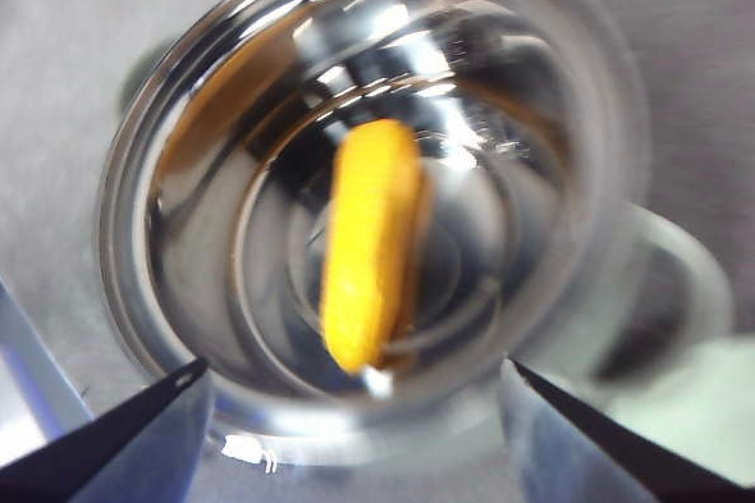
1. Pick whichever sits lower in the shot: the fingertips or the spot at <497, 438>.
The spot at <497, 438>.
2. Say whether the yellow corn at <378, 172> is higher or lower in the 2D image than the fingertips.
Higher.
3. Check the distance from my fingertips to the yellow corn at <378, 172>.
16.9 cm.
